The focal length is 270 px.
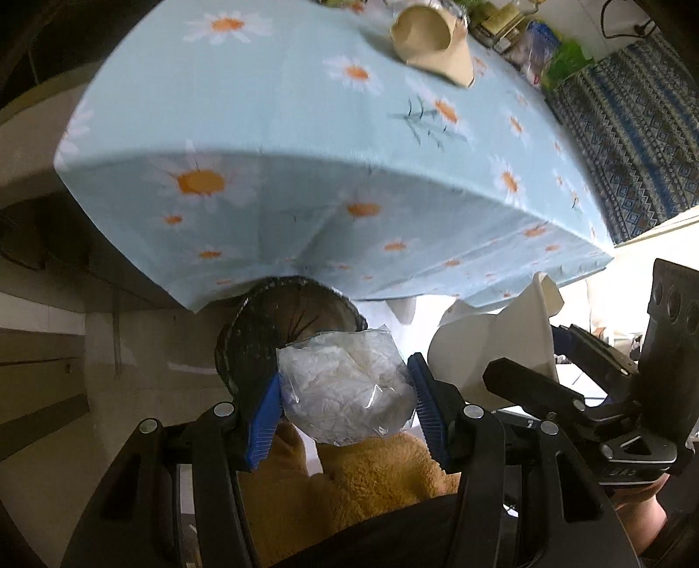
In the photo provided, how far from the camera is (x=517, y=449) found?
0.195ft

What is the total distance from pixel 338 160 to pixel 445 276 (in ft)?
1.211

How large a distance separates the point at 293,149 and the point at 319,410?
0.108 m

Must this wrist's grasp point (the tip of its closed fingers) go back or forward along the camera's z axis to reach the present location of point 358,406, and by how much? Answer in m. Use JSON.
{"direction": "back", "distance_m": 0.040}

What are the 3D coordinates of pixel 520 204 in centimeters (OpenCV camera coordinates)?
(13.9, -7.2, 18.1)

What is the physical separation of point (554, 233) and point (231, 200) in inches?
12.79

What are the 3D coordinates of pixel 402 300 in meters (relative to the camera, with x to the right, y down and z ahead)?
(0.221, 0.035, 1.148)

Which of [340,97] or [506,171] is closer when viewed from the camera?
[340,97]

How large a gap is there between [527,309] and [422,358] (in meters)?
0.065

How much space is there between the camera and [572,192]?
0.283m

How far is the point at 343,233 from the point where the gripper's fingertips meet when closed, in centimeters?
12.3

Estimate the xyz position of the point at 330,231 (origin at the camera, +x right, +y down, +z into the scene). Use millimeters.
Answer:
(-16, -49, 214)

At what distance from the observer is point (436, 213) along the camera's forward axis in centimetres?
19.0

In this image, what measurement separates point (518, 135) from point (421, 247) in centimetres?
17.9

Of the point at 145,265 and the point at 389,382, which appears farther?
the point at 145,265

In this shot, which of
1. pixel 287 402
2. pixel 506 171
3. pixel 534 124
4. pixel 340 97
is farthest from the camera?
pixel 534 124

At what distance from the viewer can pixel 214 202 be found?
0.137 meters

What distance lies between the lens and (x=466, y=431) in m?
0.070

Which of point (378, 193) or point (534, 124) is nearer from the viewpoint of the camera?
point (378, 193)

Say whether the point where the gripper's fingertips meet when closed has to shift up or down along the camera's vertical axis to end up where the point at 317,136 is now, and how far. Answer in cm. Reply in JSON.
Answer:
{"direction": "up", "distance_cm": 10.8}

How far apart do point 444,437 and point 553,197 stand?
29.5 centimetres

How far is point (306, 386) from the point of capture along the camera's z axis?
0.315 feet

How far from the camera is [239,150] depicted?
97 millimetres

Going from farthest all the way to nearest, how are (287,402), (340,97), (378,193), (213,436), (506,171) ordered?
(506,171)
(378,193)
(340,97)
(287,402)
(213,436)

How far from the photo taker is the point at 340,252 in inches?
10.97

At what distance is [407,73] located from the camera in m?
0.154

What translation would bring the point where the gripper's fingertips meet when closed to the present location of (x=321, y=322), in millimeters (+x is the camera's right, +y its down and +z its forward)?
(-58, 24, 394)
